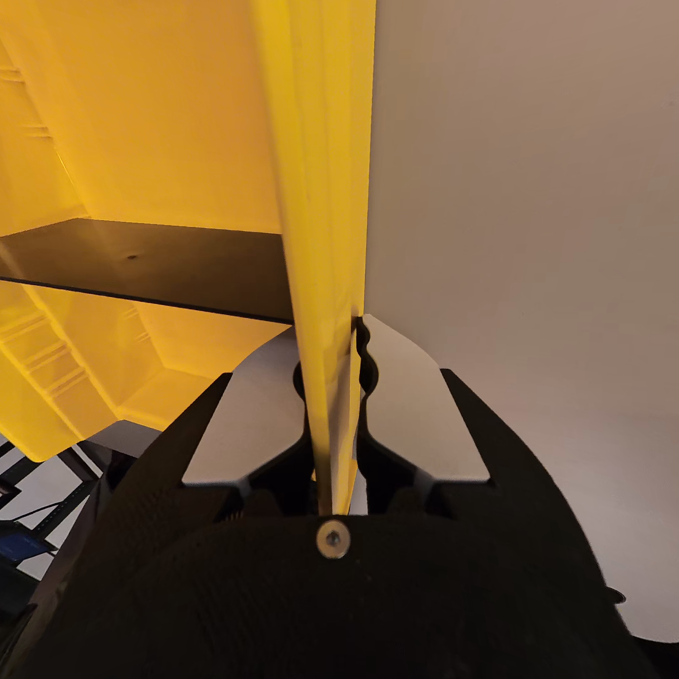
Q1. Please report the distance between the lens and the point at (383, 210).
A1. 13.4 cm

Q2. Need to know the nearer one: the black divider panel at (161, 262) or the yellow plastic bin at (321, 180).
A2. the yellow plastic bin

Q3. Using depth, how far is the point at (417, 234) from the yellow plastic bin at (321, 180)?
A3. 8.1 cm

